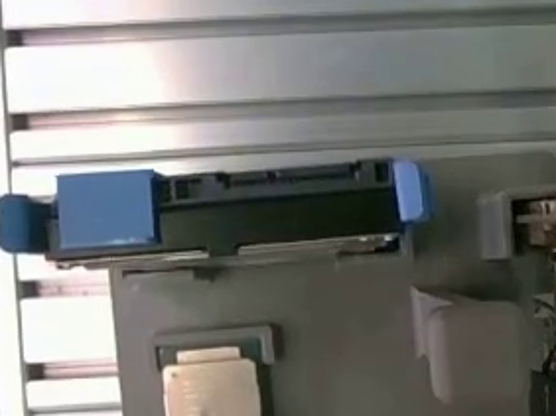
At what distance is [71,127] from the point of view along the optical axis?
39.1 cm

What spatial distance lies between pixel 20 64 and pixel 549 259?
0.27m

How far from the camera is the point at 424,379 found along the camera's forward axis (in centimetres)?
35.9

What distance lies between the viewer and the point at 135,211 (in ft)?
0.72

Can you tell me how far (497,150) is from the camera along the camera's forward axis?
0.37m

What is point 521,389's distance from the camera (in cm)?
22.3

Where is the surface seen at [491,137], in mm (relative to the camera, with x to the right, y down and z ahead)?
(104, -35, 373)

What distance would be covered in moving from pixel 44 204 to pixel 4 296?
0.584 ft

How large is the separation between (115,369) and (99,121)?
0.12 metres

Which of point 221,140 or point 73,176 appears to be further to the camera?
point 221,140

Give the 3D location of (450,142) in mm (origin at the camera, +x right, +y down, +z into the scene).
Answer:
(84, -31, 374)

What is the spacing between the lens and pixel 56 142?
1.284ft

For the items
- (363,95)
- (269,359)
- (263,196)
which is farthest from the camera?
(363,95)

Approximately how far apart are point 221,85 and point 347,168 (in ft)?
0.57

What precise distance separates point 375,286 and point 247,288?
61 millimetres

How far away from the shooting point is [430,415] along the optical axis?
35.7cm

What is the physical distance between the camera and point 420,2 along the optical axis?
380mm

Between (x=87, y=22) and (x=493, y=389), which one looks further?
(x=87, y=22)

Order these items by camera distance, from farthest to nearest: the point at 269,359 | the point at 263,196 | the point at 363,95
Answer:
the point at 363,95 → the point at 269,359 → the point at 263,196

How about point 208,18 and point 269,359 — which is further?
point 208,18

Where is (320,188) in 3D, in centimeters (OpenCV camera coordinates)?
(1.2, -0.5, 22.2)

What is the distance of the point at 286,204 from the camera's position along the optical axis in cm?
22.2

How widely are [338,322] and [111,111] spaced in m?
0.15
